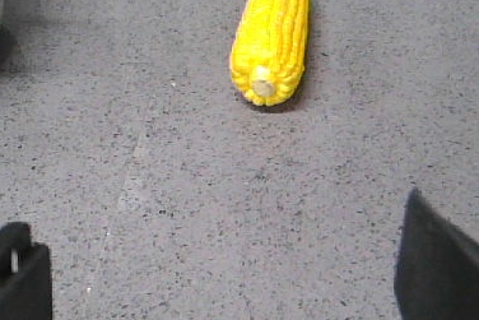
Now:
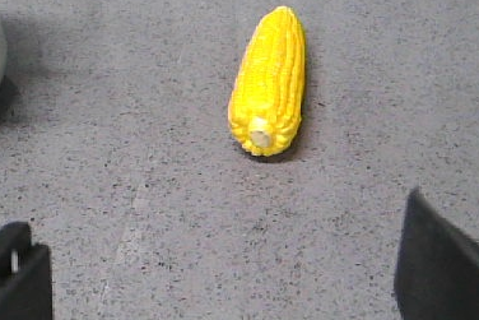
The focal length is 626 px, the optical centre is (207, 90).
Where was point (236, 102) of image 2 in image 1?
[238, 51]
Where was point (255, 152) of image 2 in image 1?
[257, 101]
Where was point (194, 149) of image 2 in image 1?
[195, 99]
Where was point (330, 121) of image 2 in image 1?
[333, 71]
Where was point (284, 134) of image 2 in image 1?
[287, 83]
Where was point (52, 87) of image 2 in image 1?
[51, 37]
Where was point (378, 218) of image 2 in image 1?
[381, 167]
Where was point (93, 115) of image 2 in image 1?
[93, 65]
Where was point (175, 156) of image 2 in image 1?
[176, 106]
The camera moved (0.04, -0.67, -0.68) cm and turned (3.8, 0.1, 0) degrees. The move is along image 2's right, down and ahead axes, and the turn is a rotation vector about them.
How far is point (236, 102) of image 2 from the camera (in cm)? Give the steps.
Same point in image 1: (238, 51)
Lens distortion: small
Corrected for the turn = (238, 51) rotated by (-3.8, -0.1, 0) degrees = (237, 93)
Shift in y = 93 - 102 = -9 px, too small to triangulate
Estimated depth ~ 43.1 cm
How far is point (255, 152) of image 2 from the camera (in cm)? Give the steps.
Same point in image 1: (257, 101)
Lens distortion: small
Corrected for the turn = (257, 101) rotated by (-3.8, -0.1, 0) degrees = (256, 143)
Shift in y = 143 - 152 = -9 px, too small to triangulate
Estimated depth ~ 43.2 cm
